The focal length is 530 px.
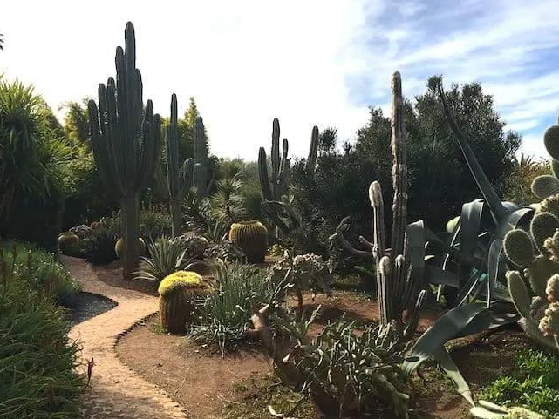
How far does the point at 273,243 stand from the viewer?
1320cm

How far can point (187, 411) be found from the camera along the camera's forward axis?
3.82m

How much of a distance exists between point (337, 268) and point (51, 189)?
638cm

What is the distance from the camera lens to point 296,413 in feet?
12.1

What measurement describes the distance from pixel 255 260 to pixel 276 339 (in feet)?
22.0

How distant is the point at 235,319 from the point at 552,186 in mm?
3218

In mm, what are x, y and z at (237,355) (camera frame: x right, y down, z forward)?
(-401, 1409, 5063)

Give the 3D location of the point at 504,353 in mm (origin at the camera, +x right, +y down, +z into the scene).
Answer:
(1948, 1246, 4467)

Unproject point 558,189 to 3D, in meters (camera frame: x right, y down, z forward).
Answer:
(2.25, -0.16, 4.17)

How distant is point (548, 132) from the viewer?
3647mm

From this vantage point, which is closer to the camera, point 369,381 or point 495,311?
point 369,381

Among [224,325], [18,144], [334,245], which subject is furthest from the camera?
[18,144]

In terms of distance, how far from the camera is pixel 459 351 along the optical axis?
4.58m

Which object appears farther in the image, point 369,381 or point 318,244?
point 318,244

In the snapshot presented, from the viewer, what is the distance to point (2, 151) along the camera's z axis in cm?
1009

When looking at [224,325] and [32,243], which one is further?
[32,243]

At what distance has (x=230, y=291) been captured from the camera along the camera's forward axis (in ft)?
18.9

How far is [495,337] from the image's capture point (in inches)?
188

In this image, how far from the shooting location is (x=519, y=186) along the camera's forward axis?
9.23 meters

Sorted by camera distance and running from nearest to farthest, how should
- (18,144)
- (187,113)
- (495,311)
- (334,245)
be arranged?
(495,311), (334,245), (18,144), (187,113)

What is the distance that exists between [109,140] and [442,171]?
20.1 ft

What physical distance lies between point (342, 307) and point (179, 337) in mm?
2034

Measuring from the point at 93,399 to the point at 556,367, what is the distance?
11.1 ft
